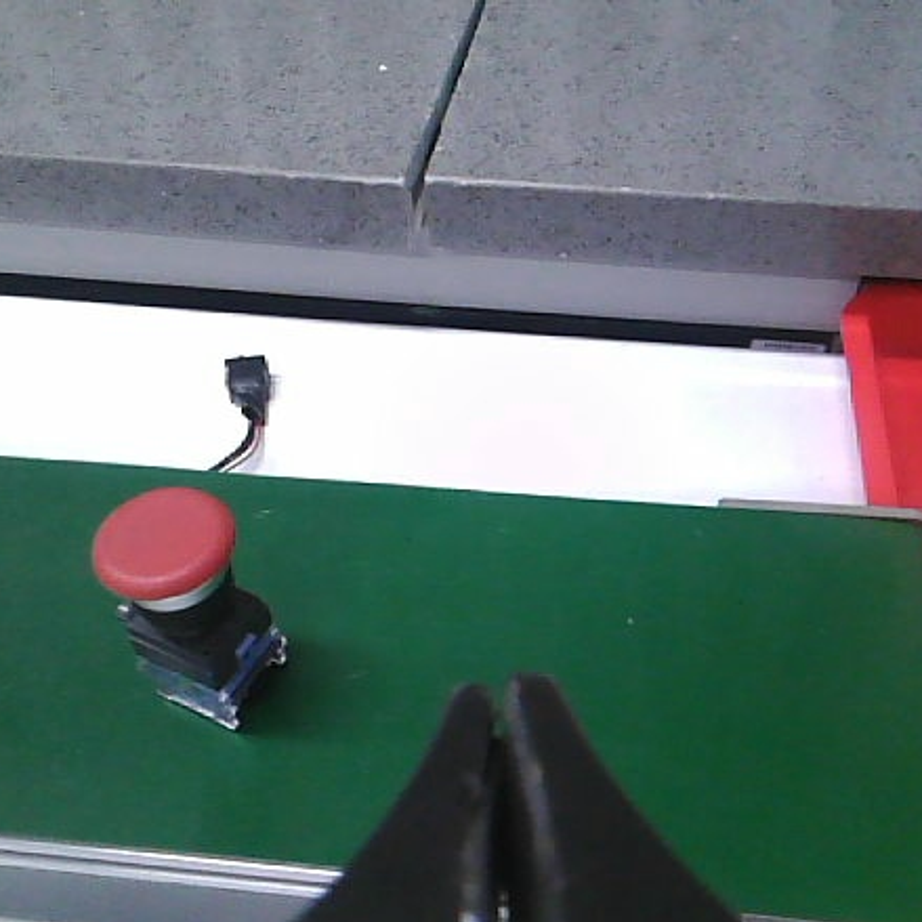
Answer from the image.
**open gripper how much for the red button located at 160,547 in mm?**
Approximately 37 mm.

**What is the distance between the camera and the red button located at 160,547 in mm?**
It's about 278 mm away.

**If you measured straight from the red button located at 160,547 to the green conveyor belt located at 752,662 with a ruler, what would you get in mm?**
roughly 189 mm

